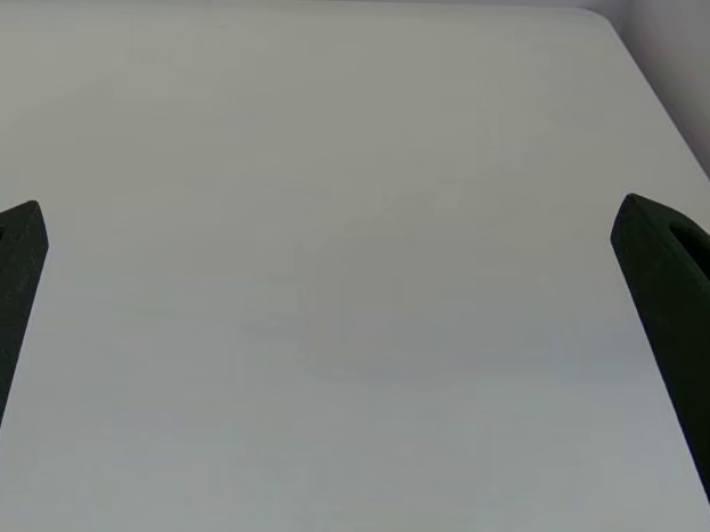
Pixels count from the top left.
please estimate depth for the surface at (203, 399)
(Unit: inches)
Around 14.2 inches.
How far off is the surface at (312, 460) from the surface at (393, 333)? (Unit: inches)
About 3.6 inches apart.
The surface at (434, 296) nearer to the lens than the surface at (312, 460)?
no
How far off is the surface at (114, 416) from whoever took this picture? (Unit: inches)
Roughly 13.7 inches from the viewpoint.
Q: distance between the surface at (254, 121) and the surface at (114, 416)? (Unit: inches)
Roughly 10.7 inches in a straight line.
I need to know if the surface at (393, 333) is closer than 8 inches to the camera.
no
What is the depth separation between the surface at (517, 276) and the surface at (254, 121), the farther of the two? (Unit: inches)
Estimated 3.9 inches.
